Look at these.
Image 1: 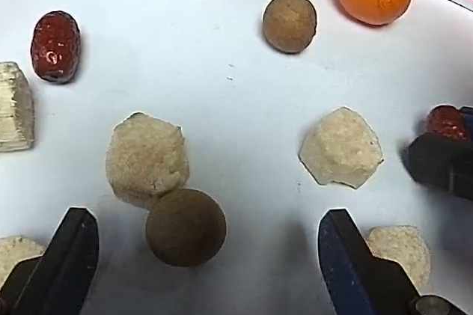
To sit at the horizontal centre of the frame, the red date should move right.
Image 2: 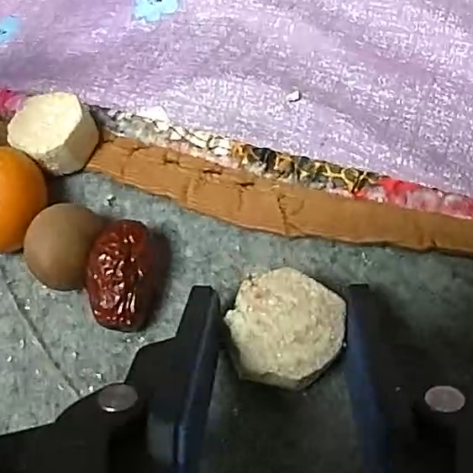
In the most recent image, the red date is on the left.
